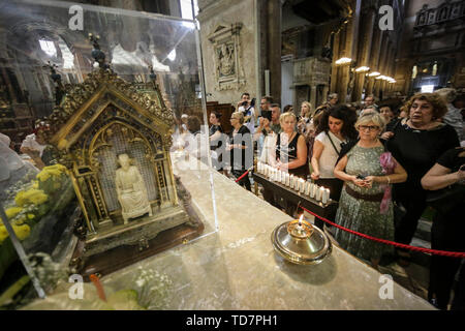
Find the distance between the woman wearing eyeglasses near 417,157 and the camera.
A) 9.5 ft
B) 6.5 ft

B) 6.5 ft

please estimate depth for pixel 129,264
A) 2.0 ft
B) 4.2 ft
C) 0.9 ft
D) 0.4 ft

B) 4.2 ft

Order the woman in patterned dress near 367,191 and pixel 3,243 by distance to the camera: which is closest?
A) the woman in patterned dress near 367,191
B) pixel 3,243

B) pixel 3,243

